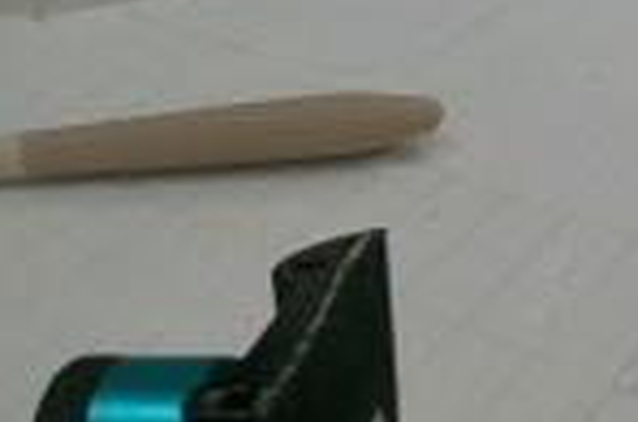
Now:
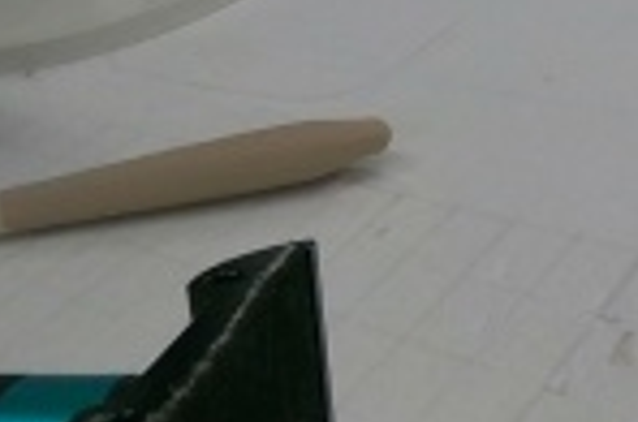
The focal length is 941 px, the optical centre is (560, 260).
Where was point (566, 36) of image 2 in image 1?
[612, 35]
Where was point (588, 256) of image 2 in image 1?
out of view
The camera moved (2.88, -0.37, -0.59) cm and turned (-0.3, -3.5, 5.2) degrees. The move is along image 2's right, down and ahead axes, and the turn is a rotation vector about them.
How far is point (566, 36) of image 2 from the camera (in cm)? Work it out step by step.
In image 1: (612, 35)
Lens distortion: small
Without the rotation = (612, 35) rotated by (0.3, 3.5, -5.2) degrees = (649, 22)
Shift in x = 649 - 566 = 83 px
Pixels from centre = 649 - 560 = 89 px
Depth = (focal length * move right - pixels from centre * move ahead) / shift = (941 * 2.88 - 89 * (-0.59)) / 83 = (2710.08 - (-52.51)) / 83 = 2762.59 / 83 = 33.3 cm
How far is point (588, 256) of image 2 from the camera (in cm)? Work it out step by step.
In image 1: out of view, so can't triangulate
Depth by eye ≈ 23.4 cm
